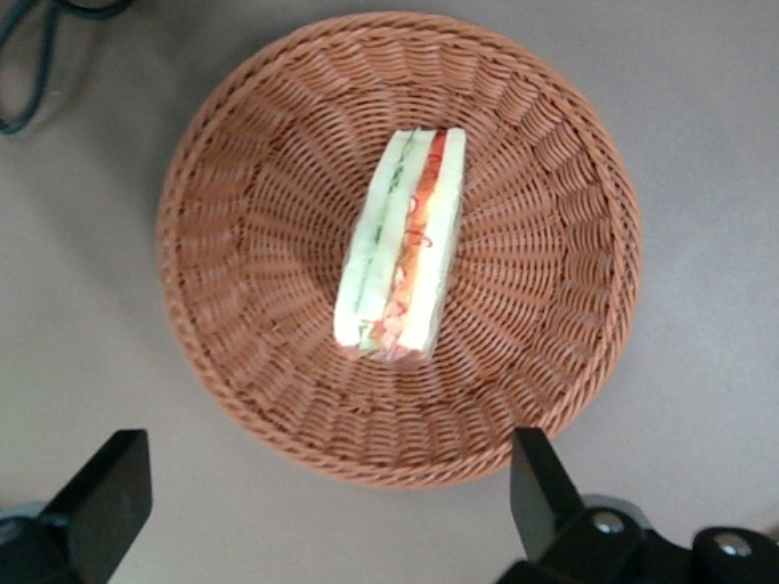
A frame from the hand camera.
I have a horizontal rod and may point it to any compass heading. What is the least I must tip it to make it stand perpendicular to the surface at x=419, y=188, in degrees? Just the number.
45
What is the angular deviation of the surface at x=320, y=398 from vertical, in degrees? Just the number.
31
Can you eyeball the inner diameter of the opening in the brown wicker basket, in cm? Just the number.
27.4
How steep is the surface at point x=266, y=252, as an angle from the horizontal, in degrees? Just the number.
4
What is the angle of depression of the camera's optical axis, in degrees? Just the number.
74
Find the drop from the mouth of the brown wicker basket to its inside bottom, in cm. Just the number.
4.2
